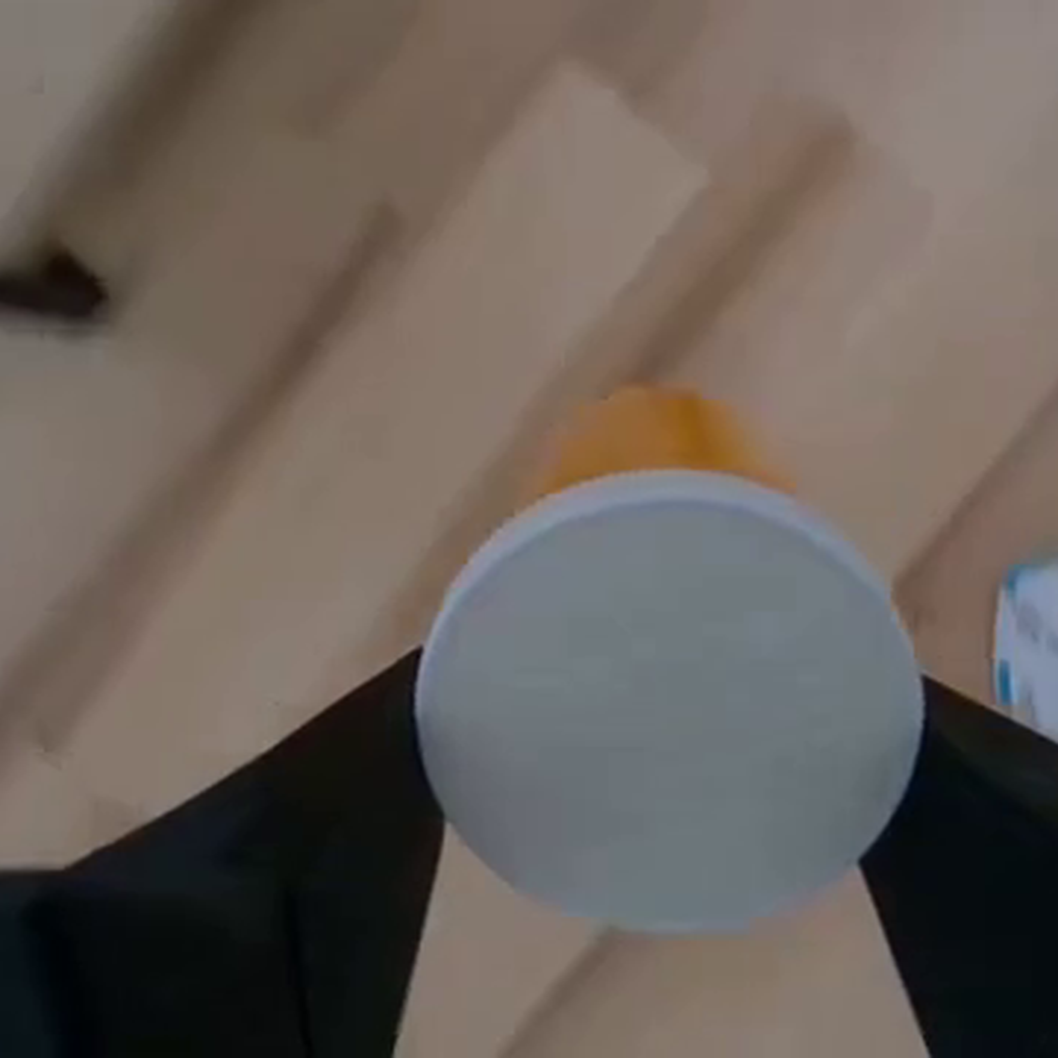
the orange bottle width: 2in
